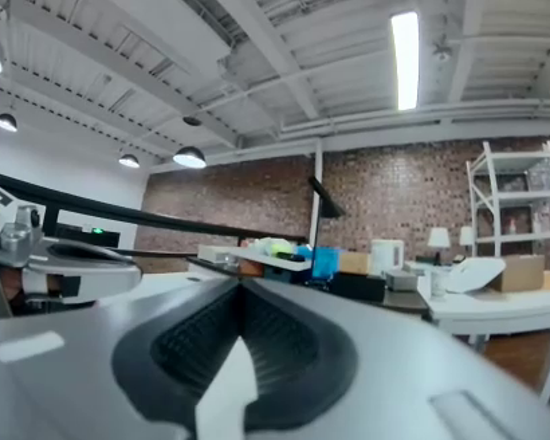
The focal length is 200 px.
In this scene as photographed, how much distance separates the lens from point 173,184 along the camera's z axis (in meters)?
5.138

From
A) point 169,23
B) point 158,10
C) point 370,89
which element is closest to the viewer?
point 158,10

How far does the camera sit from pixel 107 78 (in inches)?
82.20

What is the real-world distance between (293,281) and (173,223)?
764 mm

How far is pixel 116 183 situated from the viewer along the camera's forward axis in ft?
14.714

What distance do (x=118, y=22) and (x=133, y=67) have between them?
769mm

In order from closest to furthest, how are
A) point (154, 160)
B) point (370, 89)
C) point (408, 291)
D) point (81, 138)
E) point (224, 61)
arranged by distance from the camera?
point (408, 291), point (224, 61), point (370, 89), point (81, 138), point (154, 160)

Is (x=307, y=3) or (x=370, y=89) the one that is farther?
(x=370, y=89)

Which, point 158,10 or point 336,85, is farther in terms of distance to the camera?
point 336,85

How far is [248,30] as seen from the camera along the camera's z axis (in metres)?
1.348

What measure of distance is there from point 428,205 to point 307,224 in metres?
1.738

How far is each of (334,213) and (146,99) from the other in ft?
12.382

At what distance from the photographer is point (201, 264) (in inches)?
44.40

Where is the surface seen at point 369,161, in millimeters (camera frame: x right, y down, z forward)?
(1443, -830, 2876)

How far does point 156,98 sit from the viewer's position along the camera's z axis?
7.699 feet

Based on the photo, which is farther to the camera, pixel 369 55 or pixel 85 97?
pixel 85 97

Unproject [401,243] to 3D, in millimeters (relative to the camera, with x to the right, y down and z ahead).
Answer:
(794, 165, 1211)

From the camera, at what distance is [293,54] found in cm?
187.9

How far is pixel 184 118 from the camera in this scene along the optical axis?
2.598 meters

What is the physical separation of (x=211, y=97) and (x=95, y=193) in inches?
165.50

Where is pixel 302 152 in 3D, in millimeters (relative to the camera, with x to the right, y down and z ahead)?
(498, -1158, 3375)

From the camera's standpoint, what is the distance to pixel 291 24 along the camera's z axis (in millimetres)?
1486

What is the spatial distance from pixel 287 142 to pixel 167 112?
2454 millimetres
